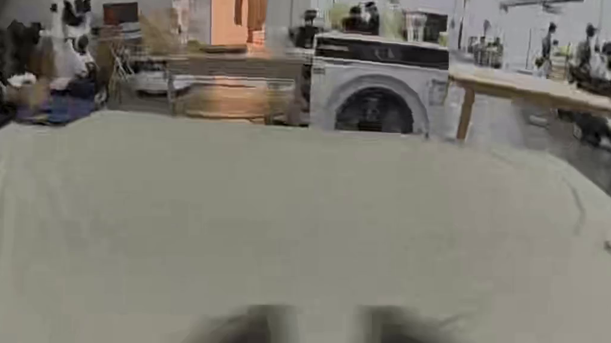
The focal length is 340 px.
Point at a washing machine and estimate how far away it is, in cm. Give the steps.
Pixel: (369, 82)
Edges: (311, 79), (447, 87)
Span in pixels = sqrt((447 - 311)^2 + (87 - 79)^2) = 136 px
True span: about 58.0 cm
Depth = focal length * true span / span in pixels = 340 * 58.0 / 136 = 145.0 cm
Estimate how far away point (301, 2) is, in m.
5.796
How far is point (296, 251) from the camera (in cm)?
48.7
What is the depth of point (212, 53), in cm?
156.8
